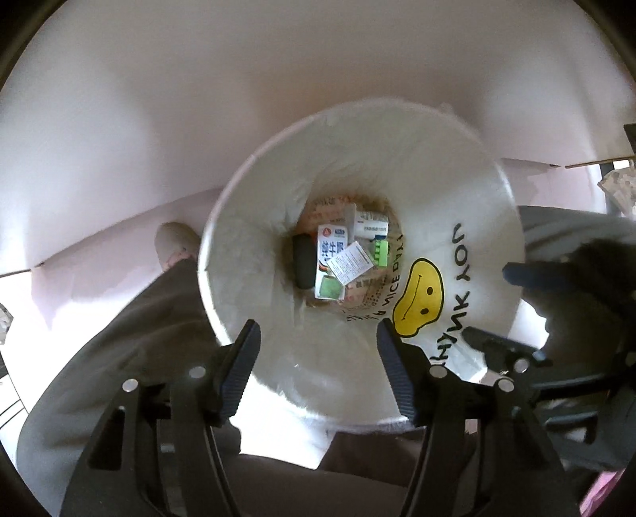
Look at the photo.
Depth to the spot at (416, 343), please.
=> The spot at (416, 343) sits about 25.4 centimetres away.
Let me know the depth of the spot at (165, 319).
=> Around 18.7 centimetres.
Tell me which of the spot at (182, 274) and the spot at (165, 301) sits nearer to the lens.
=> I'd say the spot at (165, 301).
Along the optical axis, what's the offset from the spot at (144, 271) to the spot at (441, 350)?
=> Close to -17.9 centimetres.
